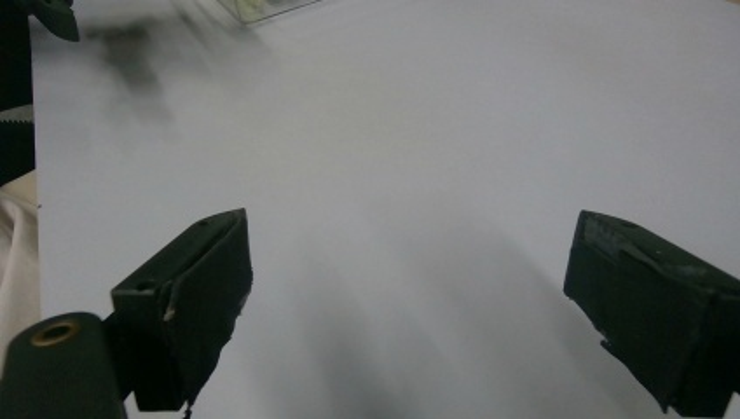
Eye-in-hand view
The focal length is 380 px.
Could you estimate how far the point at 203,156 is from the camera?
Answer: Maybe 227 mm.
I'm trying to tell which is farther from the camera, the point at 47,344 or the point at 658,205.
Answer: The point at 658,205 is the farther one.
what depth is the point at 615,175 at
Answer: Somewhere near 193 mm.
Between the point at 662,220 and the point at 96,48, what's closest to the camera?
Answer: The point at 662,220 is the nearer one.
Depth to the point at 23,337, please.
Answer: It's 60 mm away.
